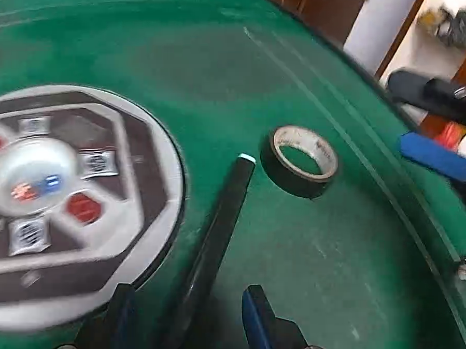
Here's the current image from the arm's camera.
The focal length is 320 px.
[request] How much is the width of the black tape roll, in cm?
[reply] 5.3 centimetres
[request] Can you tell how far the black tape roll is from the camera, in cm?
[reply] 20.1 centimetres
